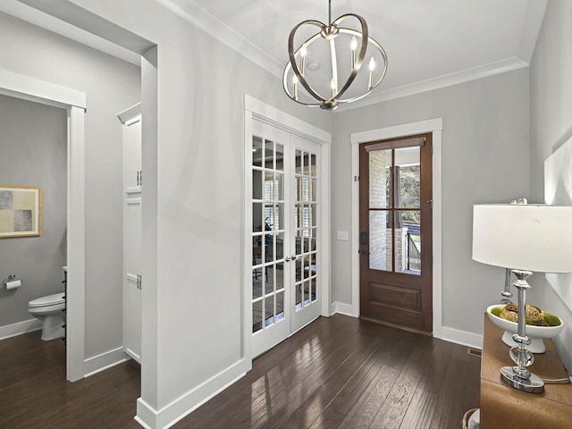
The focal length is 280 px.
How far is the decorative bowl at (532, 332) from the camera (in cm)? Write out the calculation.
Edge pixels: (485, 312), (562, 327)
Real size ≈ 40.0 cm
Apparent size = √((562 - 485)² + (327 - 312)²) = 78 px
Depth = focal length · real size / apparent size = 280 · 40.0 / 78 = 143.6 cm
